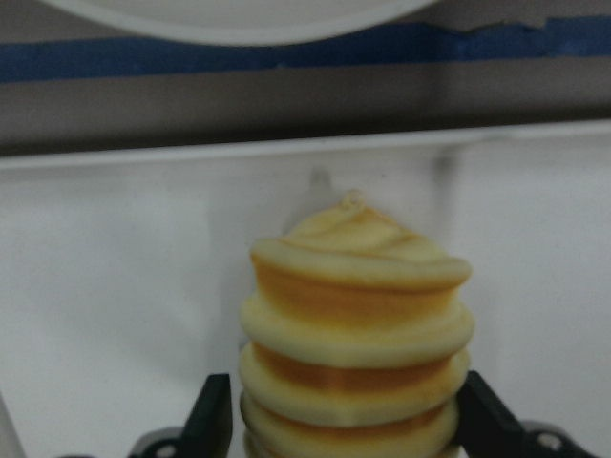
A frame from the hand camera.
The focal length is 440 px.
what is distance between the point at (431,382) and the point at (516,260)
Measure in millimetres.
55
How far away from the viewer does the point at (516,260) sit in millimetres?
141
What's the range from the camera to the point at (411,86) in millimetres?
123
Estimate how far from the lens the point at (431,382) is. Measure in millimetres.
110
How far from the camera would you say the point at (489,95) is in millimetres?
124
